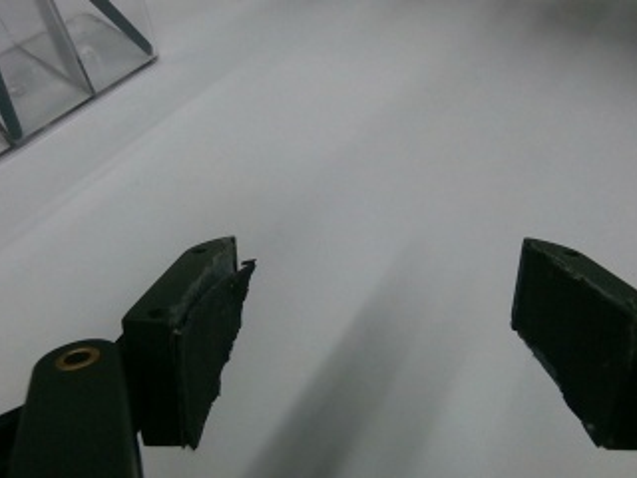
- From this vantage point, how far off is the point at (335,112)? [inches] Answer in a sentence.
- From where the picture was taken, the point at (335,112) is about 8.5 inches away.
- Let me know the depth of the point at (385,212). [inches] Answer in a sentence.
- In camera coordinates, the point at (385,212) has a depth of 7.4 inches.
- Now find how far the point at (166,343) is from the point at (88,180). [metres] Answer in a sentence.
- The straight-line distance between the point at (88,180) and the point at (166,343) is 0.143 metres.
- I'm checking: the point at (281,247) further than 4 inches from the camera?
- yes
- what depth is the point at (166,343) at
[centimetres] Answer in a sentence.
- Along the camera's viewing axis, the point at (166,343) is 6.7 centimetres out.
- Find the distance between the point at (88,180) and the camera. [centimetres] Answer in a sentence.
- The point at (88,180) is at a depth of 18.4 centimetres.
